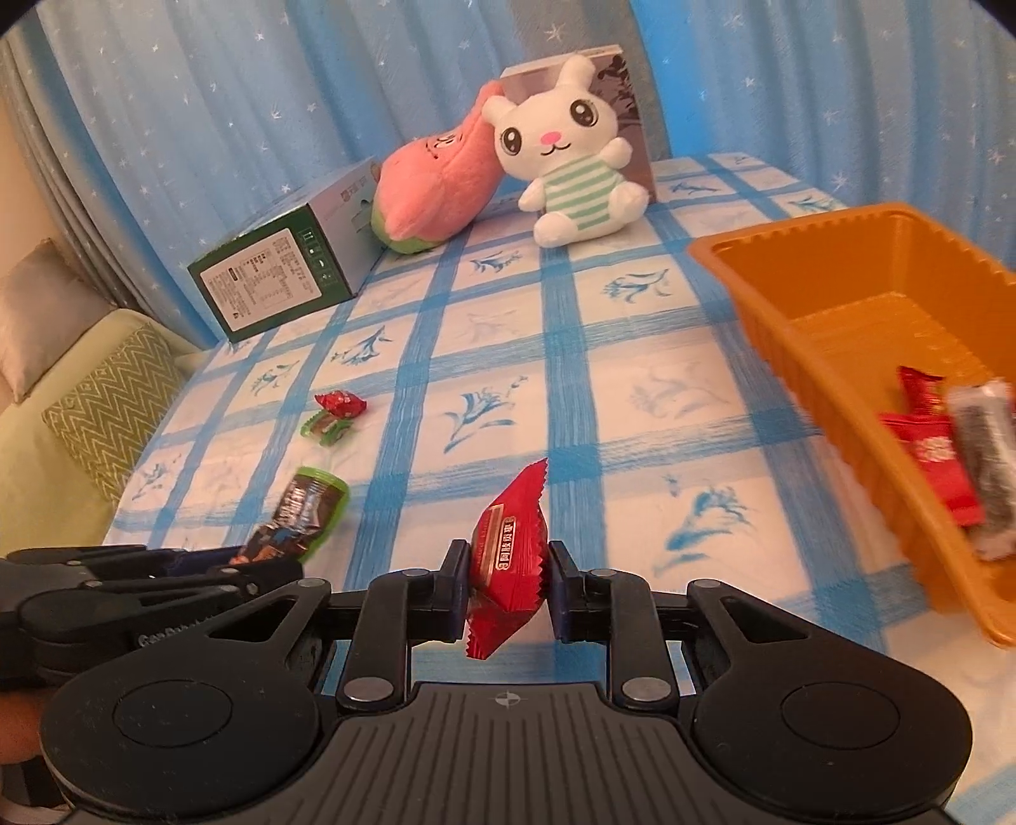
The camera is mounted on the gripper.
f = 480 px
### Is the orange tray at <848, 296> neither right of the centre nor in the exact middle of the photo?
No.

### Suppose the orange tray at <848, 296> gets flicked horizontally so it leaves the picture as soon as possible. Does it go right or left?
Right.

